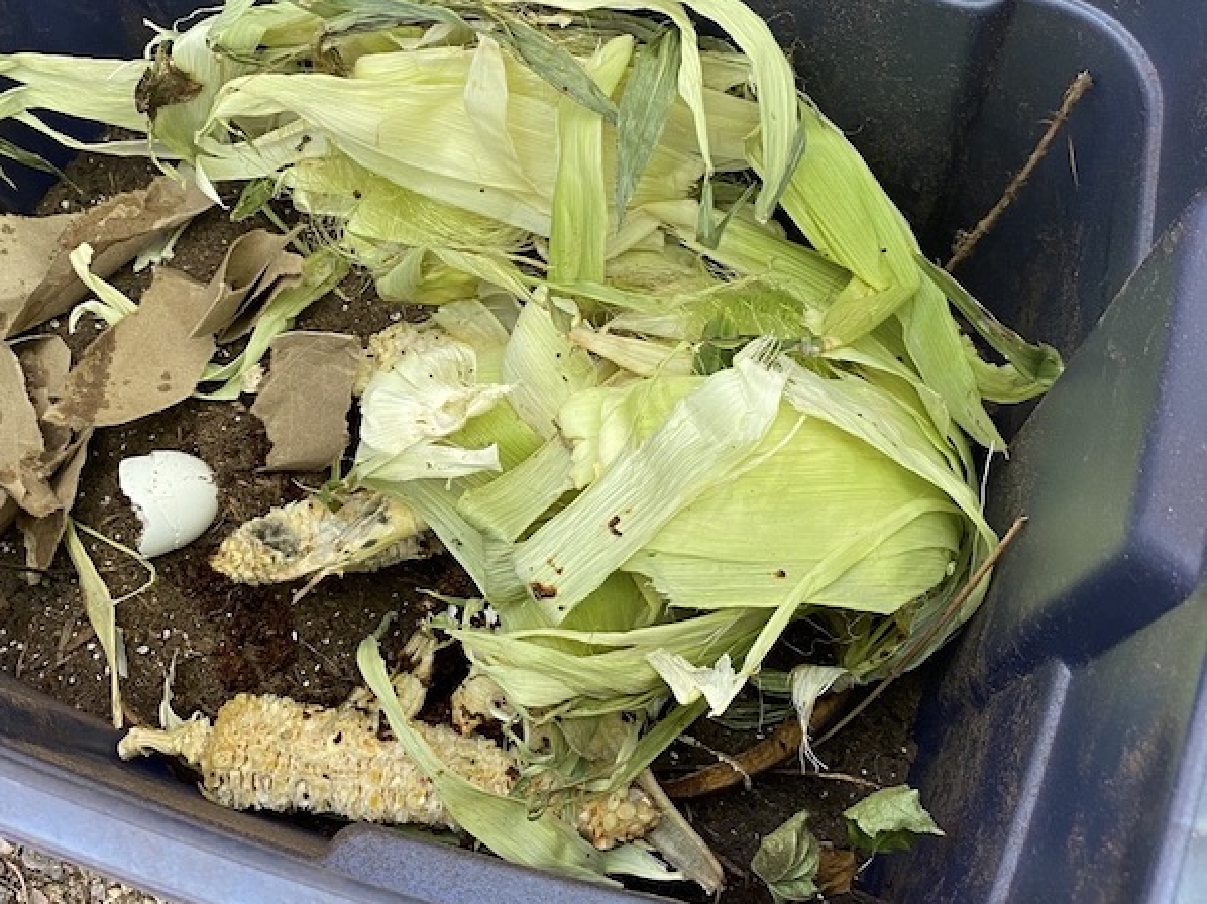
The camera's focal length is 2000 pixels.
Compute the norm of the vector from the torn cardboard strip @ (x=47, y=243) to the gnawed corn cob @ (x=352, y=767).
283 mm
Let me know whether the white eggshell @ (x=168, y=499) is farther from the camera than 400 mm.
Yes
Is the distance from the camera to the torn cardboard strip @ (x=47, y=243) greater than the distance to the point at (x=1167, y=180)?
Yes
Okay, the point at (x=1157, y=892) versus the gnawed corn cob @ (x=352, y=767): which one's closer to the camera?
The point at (x=1157, y=892)
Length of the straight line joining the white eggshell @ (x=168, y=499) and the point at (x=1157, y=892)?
400 mm
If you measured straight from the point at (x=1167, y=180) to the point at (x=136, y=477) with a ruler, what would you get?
392 mm
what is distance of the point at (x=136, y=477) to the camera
775 mm
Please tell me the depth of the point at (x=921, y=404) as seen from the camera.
705 mm
